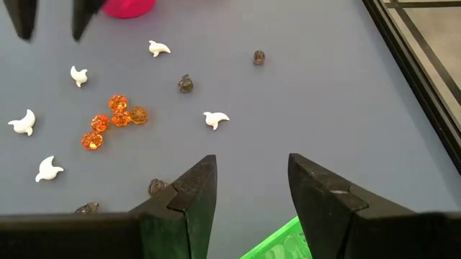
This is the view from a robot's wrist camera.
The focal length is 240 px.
As viewed by the camera, the gripper fingers sit, relative to the dark bead at pixel (x=186, y=85), on the right.
To place the dark bead at pixel (x=186, y=85) at the orange translucent pumpkin bead at pixel (x=91, y=139), the robot would have to move it horizontally to the left in the image.
Vertical direction in the photo, the orange translucent pumpkin bead at pixel (x=91, y=139) to the dark bead at pixel (x=186, y=85): up.
